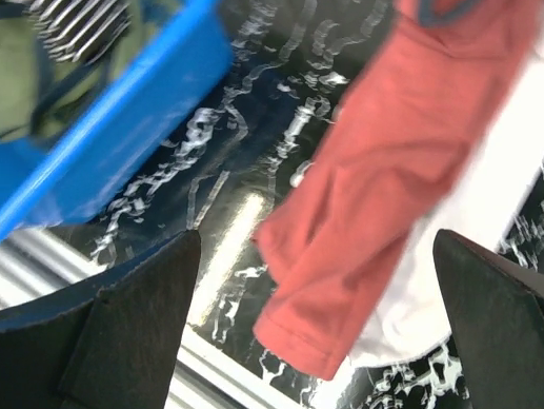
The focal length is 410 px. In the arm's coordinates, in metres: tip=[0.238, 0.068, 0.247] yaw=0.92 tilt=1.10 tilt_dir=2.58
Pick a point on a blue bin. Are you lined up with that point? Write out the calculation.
Blue bin: pixel (33, 186)
Spot straight below the gripper: (359, 261)
Error right in the picture ≈ -0.240 m
Error up in the picture ≈ 0.055 m
Picture right, in the arm's axes = (cos(yaw), sin(yaw)) = (cos(0.92), sin(0.92)) = (0.606, 0.796)
Picture up, in the arm's axes = (-sin(yaw), cos(yaw)) = (-0.796, 0.606)
Move = error right · picture right + error up · picture up = -0.240 · (0.606, 0.796) + 0.055 · (-0.796, 0.606) = (-0.189, -0.158) m
New position = tip + move = (0.238, 0.068) + (-0.189, -0.158) = (0.049, -0.090) m
Length of the move = √((-0.189)² + (-0.158)²) = 0.246 m
Lined up (within 0.02 m)? 0.246 ≥ 0.02, so no
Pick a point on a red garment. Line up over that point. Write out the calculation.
Red garment: pixel (425, 101)
Spot straight below the gripper: (359, 261)
Error right in the picture ≈ 0.059 m
Error up in the picture ≈ 0.129 m
Picture right, in the arm's axes = (cos(yaw), sin(yaw)) = (cos(0.92), sin(0.92)) = (0.606, 0.796)
Picture up, in the arm's axes = (-sin(yaw), cos(yaw)) = (-0.796, 0.606)
Move = error right · picture right + error up · picture up = 0.059 · (0.606, 0.796) + 0.129 · (-0.796, 0.606) = (-0.067, 0.125) m
New position = tip + move = (0.238, 0.068) + (-0.067, 0.125) = (0.171, 0.193) m
Length of the move = √((-0.067)² + 0.125²) = 0.142 m
Already lined up (within 0.02 m)? 0.142 ≥ 0.02, so no
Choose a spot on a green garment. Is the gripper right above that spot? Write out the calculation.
Green garment: pixel (12, 69)
Spot straight below the gripper: (359, 261)
Error right in the picture ≈ -0.340 m
Error up in the picture ≈ 0.190 m
Picture right, in the arm's axes = (cos(yaw), sin(yaw)) = (cos(0.92), sin(0.92)) = (0.606, 0.796)
Picture up, in the arm's axes = (-sin(yaw), cos(yaw)) = (-0.796, 0.606)
Move = error right · picture right + error up · picture up = -0.340 · (0.606, 0.796) + 0.190 · (-0.796, 0.606) = (-0.357, -0.156) m
New position = tip + move = (0.238, 0.068) + (-0.357, -0.156) = (-0.119, -0.088) m
Length of the move = √((-0.357)² + (-0.156)²) = 0.390 m
Lined up (within 0.02 m)? 0.390 ≥ 0.02, so no
